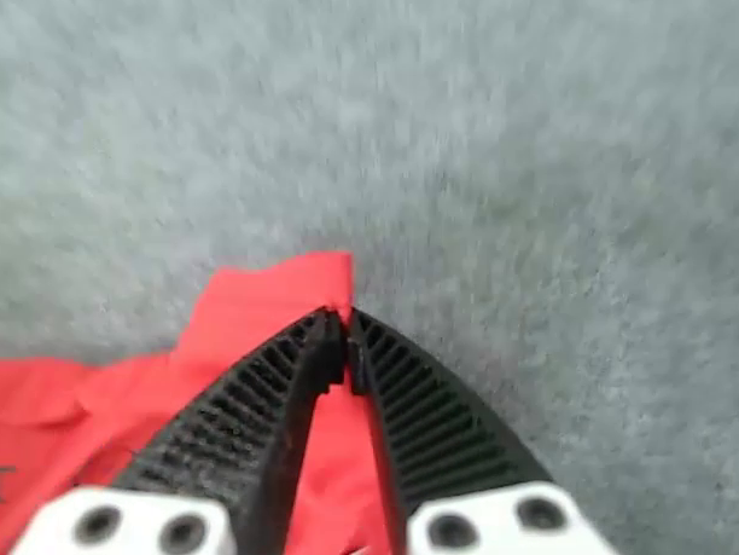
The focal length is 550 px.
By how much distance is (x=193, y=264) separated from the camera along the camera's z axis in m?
0.263

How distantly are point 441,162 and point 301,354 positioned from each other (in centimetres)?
16.4

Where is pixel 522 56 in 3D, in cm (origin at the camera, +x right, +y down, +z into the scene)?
(7.2, -10.5, 26.0)

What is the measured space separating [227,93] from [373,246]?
0.356 ft

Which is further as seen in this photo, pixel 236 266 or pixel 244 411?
pixel 236 266

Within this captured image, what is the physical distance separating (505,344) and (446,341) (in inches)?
1.01

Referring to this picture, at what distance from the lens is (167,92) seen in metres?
0.277

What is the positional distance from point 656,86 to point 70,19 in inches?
11.84

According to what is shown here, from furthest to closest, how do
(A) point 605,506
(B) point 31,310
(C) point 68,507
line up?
(B) point 31,310, (A) point 605,506, (C) point 68,507

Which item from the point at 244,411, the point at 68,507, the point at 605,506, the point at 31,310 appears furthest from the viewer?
the point at 31,310

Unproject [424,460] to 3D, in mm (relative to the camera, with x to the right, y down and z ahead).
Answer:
(9, 30, 91)

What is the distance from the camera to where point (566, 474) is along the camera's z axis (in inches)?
9.21

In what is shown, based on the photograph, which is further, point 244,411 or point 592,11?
point 592,11

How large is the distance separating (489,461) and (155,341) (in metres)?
0.213

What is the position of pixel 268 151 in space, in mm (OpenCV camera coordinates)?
(-49, -61, 266)

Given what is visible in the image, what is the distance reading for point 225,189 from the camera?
10.44 inches

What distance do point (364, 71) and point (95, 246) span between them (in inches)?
6.29

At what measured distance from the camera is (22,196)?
28.2 cm

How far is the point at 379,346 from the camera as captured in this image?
0.400ft

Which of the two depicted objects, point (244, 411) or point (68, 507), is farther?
point (244, 411)

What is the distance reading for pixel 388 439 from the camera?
0.096 meters

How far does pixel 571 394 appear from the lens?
0.785 feet

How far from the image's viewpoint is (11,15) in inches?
11.69
